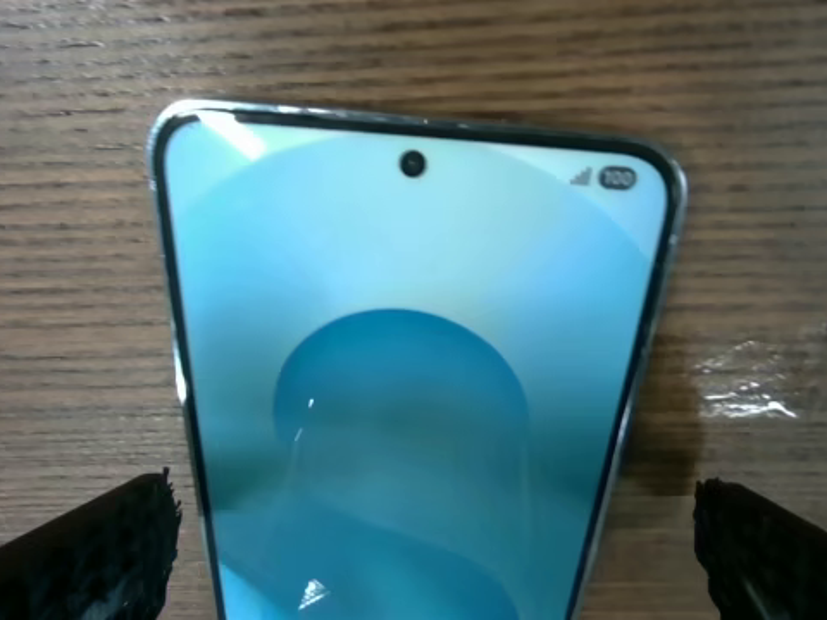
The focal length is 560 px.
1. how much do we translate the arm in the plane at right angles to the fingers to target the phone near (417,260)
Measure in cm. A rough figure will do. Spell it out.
left by zero centimetres, up by four centimetres
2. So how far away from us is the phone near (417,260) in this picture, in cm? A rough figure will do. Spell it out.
eight centimetres
